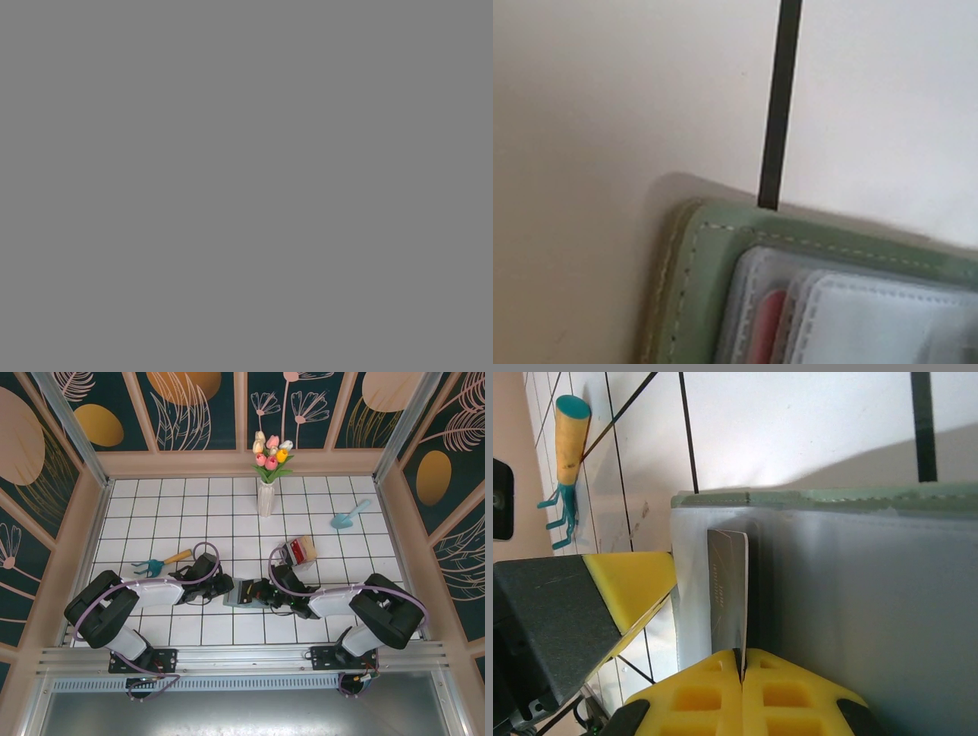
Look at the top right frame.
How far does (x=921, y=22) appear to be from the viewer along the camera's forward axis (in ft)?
0.390

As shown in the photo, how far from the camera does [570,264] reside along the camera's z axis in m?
0.085

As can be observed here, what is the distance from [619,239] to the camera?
89mm

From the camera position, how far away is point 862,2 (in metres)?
0.110

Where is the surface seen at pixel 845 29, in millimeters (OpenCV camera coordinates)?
(16, -23, 108)

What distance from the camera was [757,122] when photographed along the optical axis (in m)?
0.101

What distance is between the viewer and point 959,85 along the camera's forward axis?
0.127 meters

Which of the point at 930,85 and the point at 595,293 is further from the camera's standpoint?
the point at 930,85

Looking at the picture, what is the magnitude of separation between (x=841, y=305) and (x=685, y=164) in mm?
31

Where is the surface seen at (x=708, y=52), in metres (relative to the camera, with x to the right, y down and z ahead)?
(-0.004, -0.017, 0.094)

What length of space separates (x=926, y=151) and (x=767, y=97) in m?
0.037

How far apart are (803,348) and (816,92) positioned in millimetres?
37

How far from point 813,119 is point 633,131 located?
3.1 cm

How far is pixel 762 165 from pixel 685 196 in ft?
0.044

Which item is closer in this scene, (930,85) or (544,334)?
(544,334)

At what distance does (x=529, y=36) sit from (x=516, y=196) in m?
0.018

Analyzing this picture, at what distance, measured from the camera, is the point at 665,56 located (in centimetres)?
9.0

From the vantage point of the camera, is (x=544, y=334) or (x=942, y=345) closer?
(x=544, y=334)

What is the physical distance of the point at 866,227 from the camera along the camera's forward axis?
0.117 m

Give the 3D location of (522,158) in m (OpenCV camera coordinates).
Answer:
(-0.025, -0.003, 0.080)

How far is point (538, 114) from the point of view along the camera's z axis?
0.265 ft
